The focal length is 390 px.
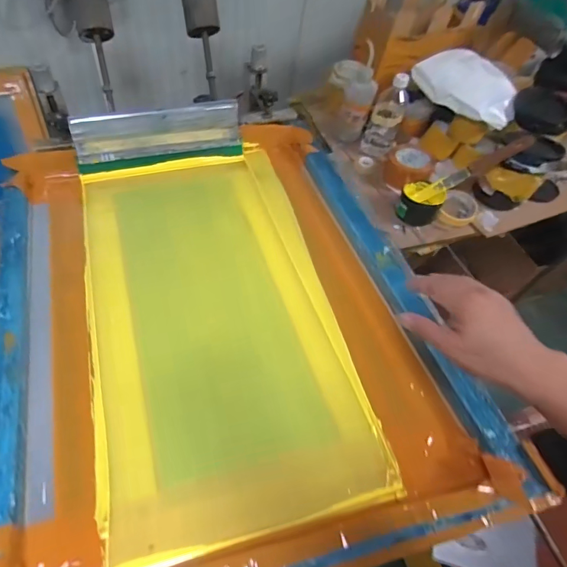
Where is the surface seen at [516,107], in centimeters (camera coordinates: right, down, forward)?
(54.3, -41.3, 105.8)

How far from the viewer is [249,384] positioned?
576mm

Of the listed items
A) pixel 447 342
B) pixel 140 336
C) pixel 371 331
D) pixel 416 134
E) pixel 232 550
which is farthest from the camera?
pixel 416 134

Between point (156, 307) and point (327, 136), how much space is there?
0.724 meters

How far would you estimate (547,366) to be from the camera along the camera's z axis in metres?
0.383

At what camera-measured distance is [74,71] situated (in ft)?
3.675

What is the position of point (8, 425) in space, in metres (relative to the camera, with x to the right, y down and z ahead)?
(-0.377, 0.195, 0.465)

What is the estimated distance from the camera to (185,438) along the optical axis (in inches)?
20.46

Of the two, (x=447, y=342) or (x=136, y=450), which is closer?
(x=447, y=342)

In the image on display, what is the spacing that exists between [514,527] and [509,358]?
725 mm

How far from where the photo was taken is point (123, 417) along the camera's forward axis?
521 millimetres

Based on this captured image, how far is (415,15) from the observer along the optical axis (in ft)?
3.525

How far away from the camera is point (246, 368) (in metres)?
0.589

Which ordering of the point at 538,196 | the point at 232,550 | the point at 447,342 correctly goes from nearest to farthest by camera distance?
the point at 447,342 → the point at 232,550 → the point at 538,196

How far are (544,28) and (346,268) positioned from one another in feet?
2.737

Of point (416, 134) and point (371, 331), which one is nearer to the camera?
point (371, 331)

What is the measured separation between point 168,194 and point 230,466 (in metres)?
0.576

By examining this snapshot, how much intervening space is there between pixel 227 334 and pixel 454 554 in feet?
2.350

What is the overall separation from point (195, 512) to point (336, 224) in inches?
23.02

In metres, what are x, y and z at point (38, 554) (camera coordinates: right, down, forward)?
(-0.296, 0.327, 0.403)

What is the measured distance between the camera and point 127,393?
542 millimetres

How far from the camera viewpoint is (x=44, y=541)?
16.28 inches

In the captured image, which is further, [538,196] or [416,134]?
[416,134]
